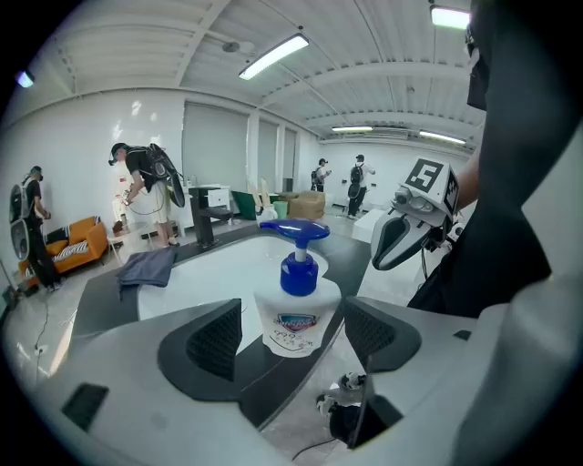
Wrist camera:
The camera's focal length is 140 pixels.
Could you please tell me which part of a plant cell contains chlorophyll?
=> The chloroplasts
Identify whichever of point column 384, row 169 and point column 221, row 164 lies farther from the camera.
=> point column 384, row 169
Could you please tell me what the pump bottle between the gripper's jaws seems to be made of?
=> It seems to be made of plastic.
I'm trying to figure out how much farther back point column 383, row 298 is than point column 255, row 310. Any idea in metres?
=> 0.73
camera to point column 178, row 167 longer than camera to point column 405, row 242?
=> yes
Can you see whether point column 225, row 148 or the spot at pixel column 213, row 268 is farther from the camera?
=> point column 225, row 148
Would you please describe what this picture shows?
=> A gripper's jaws are on either side of a pump bottle at a table, in a bright room where several people wearing dark tops and caps are standing, some with packs on their backs.
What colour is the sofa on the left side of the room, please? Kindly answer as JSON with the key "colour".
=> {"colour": "orange"}
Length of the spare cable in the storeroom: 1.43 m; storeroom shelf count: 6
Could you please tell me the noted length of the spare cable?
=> 1.43 m
